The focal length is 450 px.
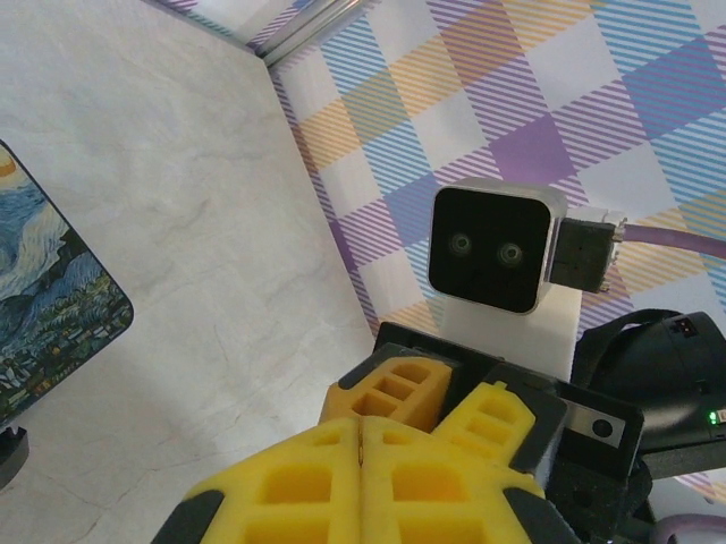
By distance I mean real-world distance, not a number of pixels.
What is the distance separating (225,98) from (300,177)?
0.494 ft

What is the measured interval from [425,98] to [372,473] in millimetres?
672

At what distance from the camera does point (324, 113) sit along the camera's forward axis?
0.734 m

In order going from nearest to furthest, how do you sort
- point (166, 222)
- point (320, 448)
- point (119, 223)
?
point (320, 448)
point (119, 223)
point (166, 222)

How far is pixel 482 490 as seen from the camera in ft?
0.204

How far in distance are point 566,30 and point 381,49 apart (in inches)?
10.21

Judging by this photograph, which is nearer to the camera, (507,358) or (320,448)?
(320,448)

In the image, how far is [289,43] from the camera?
710mm

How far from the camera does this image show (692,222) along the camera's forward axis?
551 mm

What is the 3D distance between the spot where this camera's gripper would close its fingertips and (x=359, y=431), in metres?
0.013

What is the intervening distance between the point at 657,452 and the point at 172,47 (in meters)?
0.583

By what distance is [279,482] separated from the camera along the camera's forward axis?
0.071m

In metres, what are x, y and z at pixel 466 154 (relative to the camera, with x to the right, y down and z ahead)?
(0.162, -0.174, 0.652)

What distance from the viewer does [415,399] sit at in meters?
0.126

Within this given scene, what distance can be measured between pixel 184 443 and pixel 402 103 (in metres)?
0.556

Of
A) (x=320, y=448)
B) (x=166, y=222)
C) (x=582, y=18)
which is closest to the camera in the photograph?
(x=320, y=448)

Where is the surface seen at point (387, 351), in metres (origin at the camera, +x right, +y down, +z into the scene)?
(0.011, 0.027, 0.154)

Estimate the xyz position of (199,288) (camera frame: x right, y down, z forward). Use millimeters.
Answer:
(-147, 14, 414)

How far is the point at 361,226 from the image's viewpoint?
73.5 cm

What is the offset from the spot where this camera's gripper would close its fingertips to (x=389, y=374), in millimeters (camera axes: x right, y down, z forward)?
(9, -4, 45)

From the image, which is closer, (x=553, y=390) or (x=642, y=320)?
(x=553, y=390)

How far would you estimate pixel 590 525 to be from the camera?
0.141 metres

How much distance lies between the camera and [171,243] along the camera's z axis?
406 mm

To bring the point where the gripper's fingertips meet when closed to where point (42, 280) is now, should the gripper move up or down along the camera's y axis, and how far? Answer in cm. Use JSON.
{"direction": "up", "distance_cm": 3.2}

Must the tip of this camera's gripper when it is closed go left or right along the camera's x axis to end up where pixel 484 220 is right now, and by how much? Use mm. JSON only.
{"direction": "right", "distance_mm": 44}

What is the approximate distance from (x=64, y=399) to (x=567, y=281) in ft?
0.992

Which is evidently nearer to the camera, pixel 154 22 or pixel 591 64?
pixel 154 22
